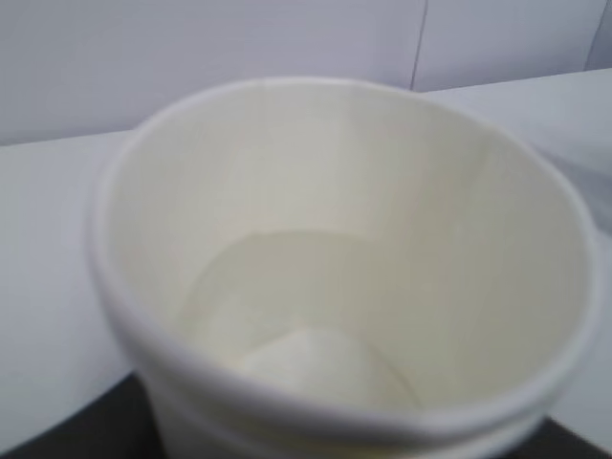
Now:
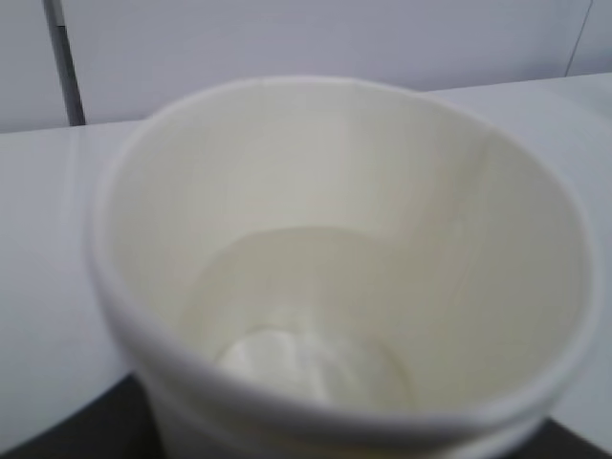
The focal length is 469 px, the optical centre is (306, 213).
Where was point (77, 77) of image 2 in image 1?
out of view
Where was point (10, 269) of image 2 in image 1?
out of view
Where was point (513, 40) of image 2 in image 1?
[352, 62]
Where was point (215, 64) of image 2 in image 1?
[19, 89]
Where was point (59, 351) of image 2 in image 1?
out of view
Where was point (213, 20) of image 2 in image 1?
[9, 44]
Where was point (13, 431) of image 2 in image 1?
out of view
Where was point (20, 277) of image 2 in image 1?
out of view
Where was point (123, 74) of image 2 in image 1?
out of view
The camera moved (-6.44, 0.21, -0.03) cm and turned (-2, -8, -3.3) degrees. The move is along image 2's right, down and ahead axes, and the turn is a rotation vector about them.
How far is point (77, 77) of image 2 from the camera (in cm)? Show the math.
In image 1: out of view, so can't triangulate
Estimated depth ≈ 25.9 cm
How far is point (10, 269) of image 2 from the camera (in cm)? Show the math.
In image 1: out of view, so can't triangulate
Estimated depth ≈ 16.6 cm
